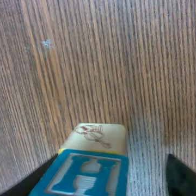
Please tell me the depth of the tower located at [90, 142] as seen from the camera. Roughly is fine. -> 3 inches
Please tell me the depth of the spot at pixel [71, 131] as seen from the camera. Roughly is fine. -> 5 inches
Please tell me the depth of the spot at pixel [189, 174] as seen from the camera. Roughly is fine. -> 3 inches
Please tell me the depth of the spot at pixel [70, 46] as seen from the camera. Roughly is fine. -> 4 inches
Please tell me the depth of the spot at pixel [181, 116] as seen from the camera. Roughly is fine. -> 4 inches
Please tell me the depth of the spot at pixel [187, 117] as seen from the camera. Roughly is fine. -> 4 inches
